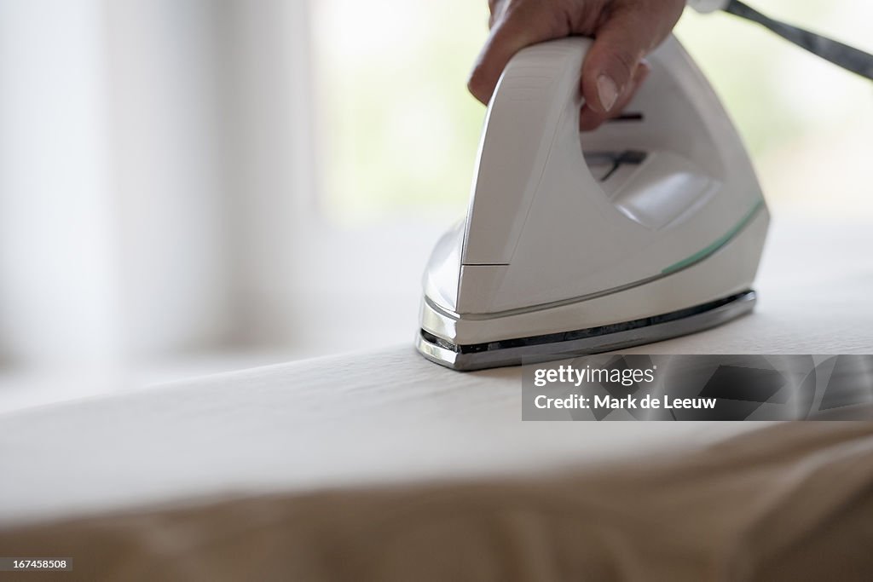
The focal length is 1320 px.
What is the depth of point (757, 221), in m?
0.858
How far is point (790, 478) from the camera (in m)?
0.575
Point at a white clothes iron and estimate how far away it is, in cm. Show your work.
Pixel: (594, 220)
Opposite edges: (416, 342), (731, 123)
Apparent span = sqrt((731 - 416)^2 + (342 - 123)^2) = 384 px
Actual span: about 22.2 cm
Distance = focal length * actual span / apparent span = 1320 * 22.2 / 384 = 76.3 cm
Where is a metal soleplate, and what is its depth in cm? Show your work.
Pixel: (586, 337)
Opposite edges: (424, 355), (754, 305)
Apparent span = sqrt((754 - 424)^2 + (355 - 305)^2) = 334 px
Actual span: about 18.9 cm
Distance = focal length * actual span / apparent span = 1320 * 18.9 / 334 = 74.7 cm
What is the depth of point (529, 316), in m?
0.726
